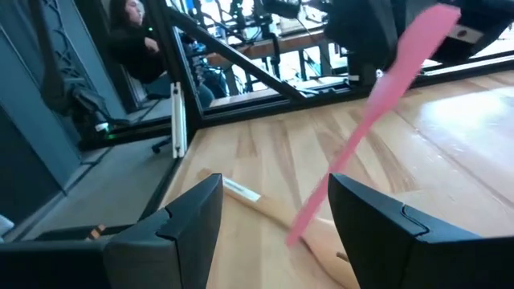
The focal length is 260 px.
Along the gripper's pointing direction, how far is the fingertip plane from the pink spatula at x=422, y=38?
About 5.0 cm.

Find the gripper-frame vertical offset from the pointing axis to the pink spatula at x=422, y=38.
Up by 5.9 cm.

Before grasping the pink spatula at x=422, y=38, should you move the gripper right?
Yes.

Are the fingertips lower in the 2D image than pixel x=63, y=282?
No.

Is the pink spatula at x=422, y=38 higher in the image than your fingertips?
Yes.

